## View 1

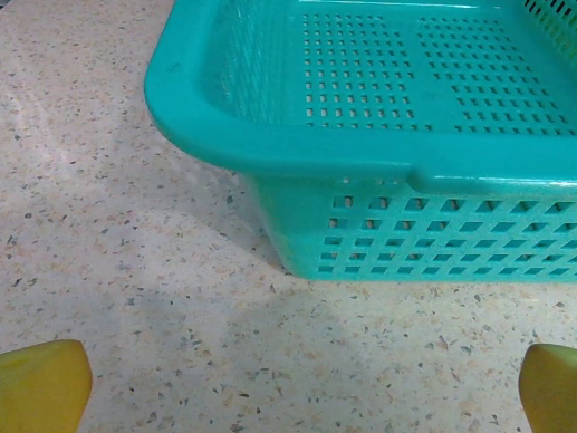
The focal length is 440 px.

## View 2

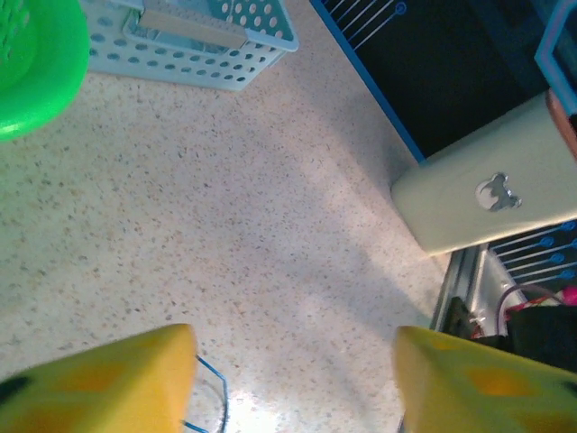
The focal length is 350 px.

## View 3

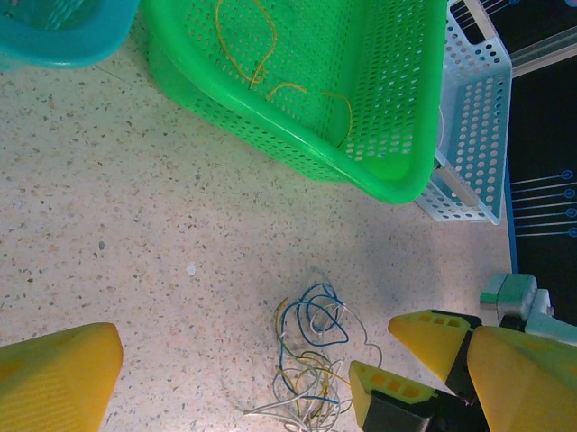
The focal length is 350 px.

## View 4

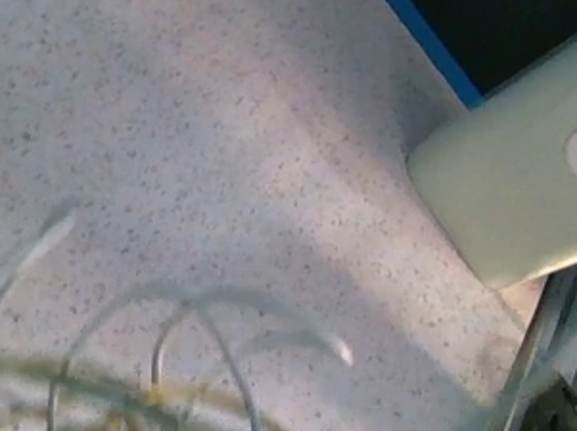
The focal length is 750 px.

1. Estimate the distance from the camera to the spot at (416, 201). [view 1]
It's roughly 5.1 inches from the lens.
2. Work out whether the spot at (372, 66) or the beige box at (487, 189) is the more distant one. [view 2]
The spot at (372, 66), it's more distant.
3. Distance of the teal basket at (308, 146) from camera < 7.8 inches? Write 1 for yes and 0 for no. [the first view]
1
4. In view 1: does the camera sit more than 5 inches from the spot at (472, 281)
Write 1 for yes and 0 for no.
1
